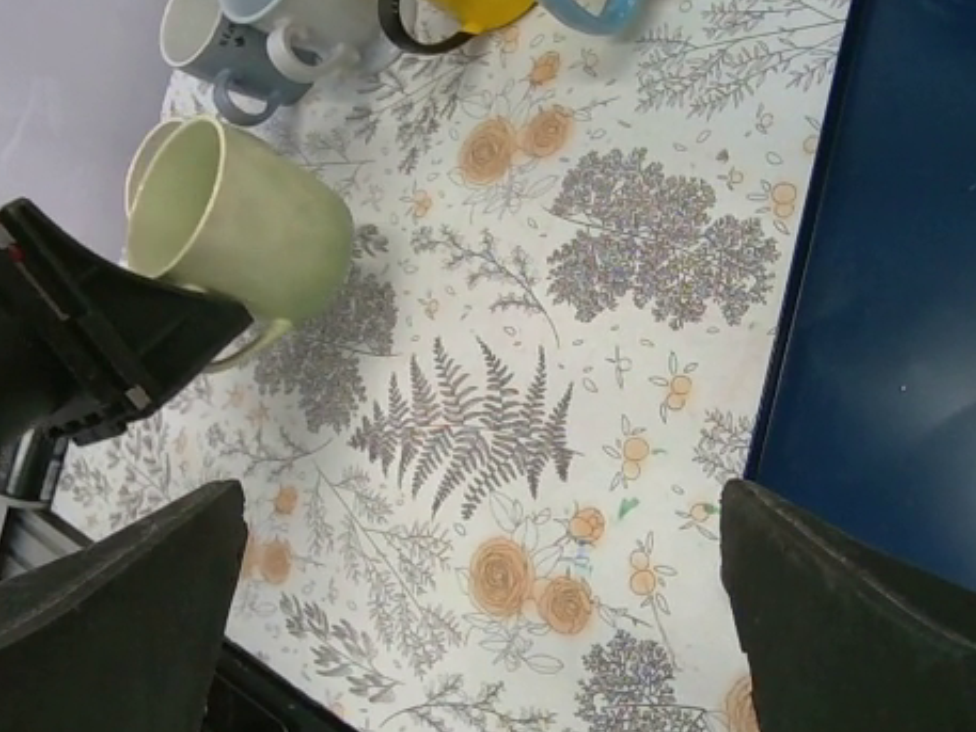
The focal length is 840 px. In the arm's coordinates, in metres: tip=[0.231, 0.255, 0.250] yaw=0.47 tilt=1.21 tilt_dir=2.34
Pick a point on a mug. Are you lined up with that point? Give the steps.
Mug: at (233, 220)
Going straight down, the gripper lands at: (848, 553)
Offset right in the image ≈ -0.226 m
Offset up in the image ≈ 0.156 m
Image right, in the arm's axes = (cos(yaw), sin(yaw)) = (cos(0.47), sin(0.47)) = (0.892, 0.453)
Image up, in the arm's axes = (-sin(yaw), cos(yaw)) = (-0.453, 0.892)
Move = offset right × image right + offset up × image up = -0.226 × (0.892, 0.453) + 0.156 × (-0.453, 0.892) = (-0.272, 0.037) m
New position = tip + move = (0.231, 0.255) + (-0.272, 0.037) = (-0.041, 0.292) m
Distance to move = √((-0.272)² + 0.037²) = 0.275 m
Lined up (within 0.02 m)? 0.275 ≥ 0.02, so no
